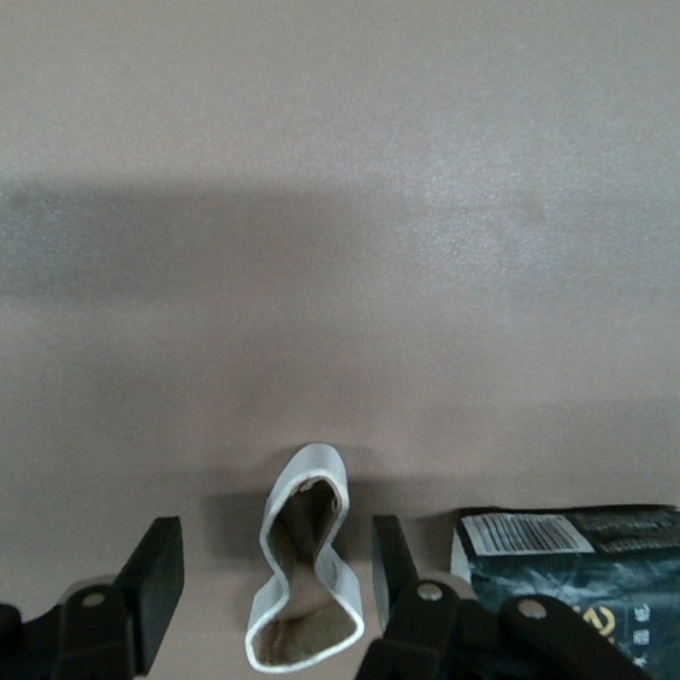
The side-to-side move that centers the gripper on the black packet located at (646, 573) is 0.10 m right.
